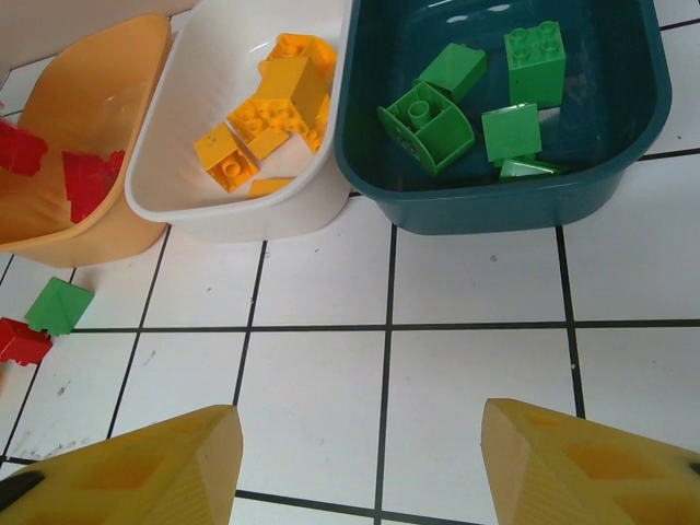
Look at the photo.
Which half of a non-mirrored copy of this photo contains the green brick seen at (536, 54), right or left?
Right.

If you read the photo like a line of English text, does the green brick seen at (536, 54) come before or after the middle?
After.

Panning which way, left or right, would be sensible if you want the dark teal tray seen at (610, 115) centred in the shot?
Right.

